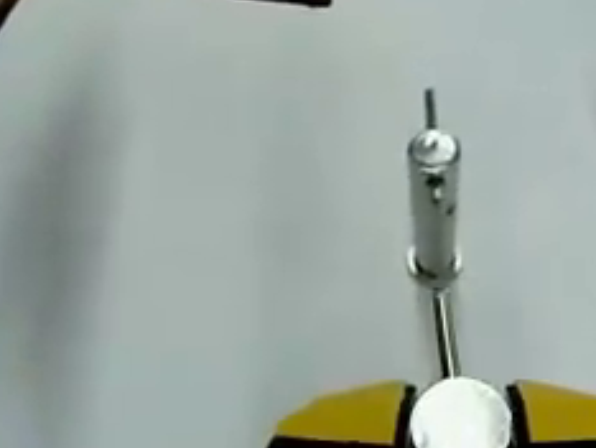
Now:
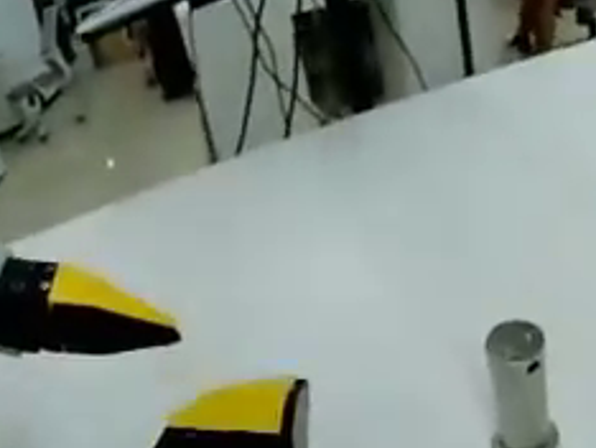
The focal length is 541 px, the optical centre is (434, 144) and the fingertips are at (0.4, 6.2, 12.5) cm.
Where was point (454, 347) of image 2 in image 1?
[592, 69]
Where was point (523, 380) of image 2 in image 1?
out of view
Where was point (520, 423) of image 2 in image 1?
out of view
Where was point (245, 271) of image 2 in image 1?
out of view
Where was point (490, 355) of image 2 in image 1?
out of view
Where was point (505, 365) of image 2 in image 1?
out of view
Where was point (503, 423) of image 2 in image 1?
out of view
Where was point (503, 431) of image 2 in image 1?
out of view
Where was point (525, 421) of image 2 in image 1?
out of view
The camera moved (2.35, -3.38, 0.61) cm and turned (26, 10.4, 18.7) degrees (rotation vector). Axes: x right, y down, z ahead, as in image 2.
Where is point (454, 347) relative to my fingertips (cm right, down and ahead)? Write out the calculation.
Match in image 1: (592, 69)
Lens distortion: too large to triangulate
Estimated depth: about 24.4 cm
Right of the camera: about 1.0 cm
Down from the camera: about 9.6 cm
From the fingertips = (right, down, depth) - fingertips = (1.0, 9.6, 24.4) - (0.4, 6.2, 12.5) = (0.6, 3.4, 11.9) cm
Between the fingers? no
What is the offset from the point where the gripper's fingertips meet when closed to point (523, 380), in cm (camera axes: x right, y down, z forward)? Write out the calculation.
Match in image 1: out of view, so can't triangulate
Estimated depth: about 15.9 cm
Right of the camera: about 2.8 cm
Down from the camera: about 7.5 cm
From the fingertips = (right, down, depth) - fingertips = (2.8, 7.5, 15.9) - (0.4, 6.2, 12.5) = (2.4, 1.3, 3.4) cm
Between the fingers? no
